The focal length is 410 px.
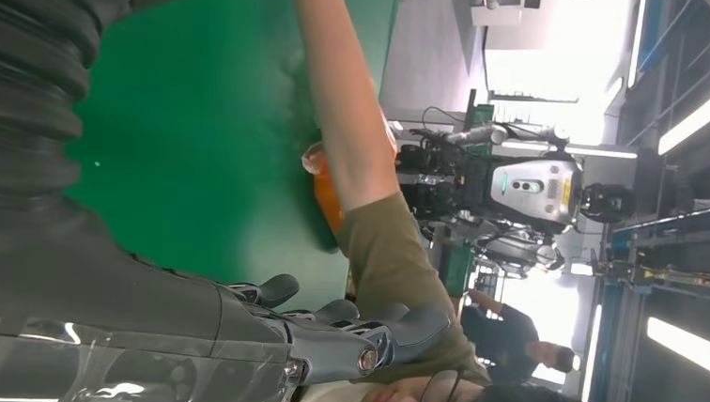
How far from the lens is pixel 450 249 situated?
6.010ft

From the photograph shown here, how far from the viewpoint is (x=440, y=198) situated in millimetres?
1644

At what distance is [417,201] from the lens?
1.72 m

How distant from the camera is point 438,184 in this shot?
165.4 centimetres

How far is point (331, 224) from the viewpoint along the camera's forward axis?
652 mm

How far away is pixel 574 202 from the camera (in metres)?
1.44

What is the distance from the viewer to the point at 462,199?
1578 mm
